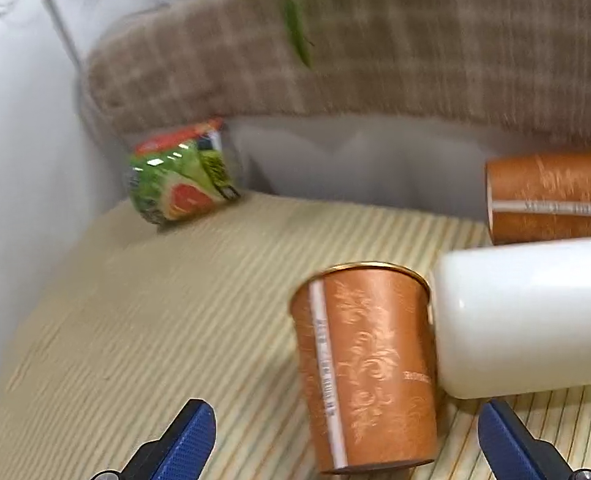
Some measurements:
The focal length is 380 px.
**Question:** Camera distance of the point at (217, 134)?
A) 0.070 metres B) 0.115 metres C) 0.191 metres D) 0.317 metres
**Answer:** D

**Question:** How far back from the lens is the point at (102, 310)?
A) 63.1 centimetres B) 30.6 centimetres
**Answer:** B

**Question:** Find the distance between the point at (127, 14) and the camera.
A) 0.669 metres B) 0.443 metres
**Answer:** B

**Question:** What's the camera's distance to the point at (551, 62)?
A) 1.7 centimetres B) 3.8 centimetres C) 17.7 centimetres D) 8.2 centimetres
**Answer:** C

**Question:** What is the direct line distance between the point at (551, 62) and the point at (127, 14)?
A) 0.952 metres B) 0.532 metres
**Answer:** B

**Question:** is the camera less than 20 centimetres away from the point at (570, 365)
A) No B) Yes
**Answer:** B

